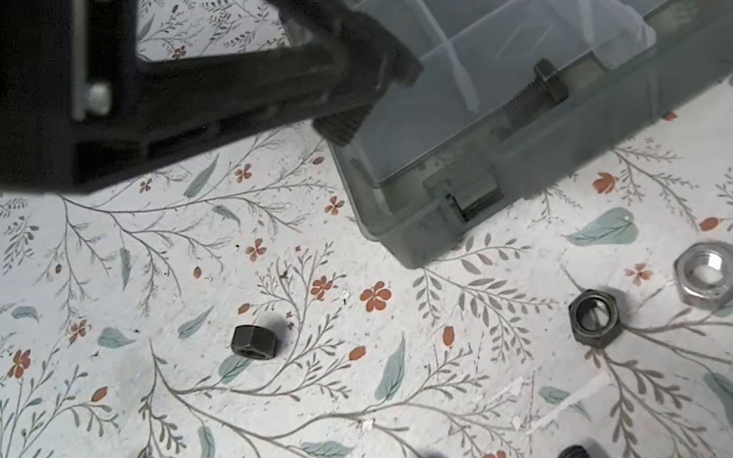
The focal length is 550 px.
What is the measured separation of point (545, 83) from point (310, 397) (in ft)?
0.63

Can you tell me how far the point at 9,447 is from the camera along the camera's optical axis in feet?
1.20

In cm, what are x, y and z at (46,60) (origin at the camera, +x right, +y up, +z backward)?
(-5.5, 2.8, -11.1)

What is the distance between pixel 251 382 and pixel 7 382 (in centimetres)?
19.2

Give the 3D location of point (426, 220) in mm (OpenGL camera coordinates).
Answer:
(29, 3, -253)

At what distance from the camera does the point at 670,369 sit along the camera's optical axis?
0.20 meters

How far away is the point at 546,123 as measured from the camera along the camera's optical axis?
0.761 ft

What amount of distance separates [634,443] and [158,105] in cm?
19.5

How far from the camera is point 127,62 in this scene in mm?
122

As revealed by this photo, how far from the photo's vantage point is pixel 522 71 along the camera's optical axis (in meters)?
0.29

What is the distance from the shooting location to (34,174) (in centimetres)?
12.0

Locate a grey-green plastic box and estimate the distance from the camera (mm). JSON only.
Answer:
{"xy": [640, 118], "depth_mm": 252}

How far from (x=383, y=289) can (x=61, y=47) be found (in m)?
0.20

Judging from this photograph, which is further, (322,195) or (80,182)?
(322,195)

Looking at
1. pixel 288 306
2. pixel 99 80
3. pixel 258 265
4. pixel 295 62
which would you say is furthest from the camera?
pixel 258 265

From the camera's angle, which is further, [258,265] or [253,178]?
[253,178]

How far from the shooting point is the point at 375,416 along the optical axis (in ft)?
0.85

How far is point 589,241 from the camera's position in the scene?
0.25m
